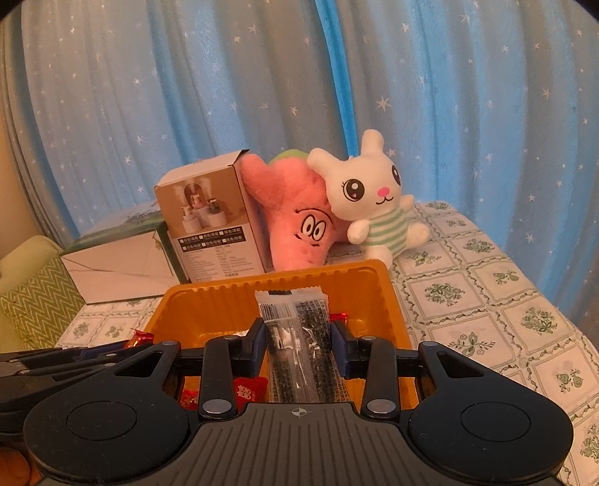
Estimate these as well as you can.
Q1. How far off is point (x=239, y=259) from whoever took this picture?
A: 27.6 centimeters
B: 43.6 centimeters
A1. B

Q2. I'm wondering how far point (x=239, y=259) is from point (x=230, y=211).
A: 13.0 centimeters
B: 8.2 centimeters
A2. B

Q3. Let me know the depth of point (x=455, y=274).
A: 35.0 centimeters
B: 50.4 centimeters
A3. A

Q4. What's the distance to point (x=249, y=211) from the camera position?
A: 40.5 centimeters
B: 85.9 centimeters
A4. A

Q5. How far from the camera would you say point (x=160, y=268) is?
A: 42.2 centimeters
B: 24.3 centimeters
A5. A

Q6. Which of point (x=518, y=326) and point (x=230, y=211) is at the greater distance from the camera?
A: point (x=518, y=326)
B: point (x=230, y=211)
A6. B

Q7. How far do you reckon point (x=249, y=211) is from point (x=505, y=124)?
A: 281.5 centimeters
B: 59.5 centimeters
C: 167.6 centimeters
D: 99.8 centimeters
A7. B

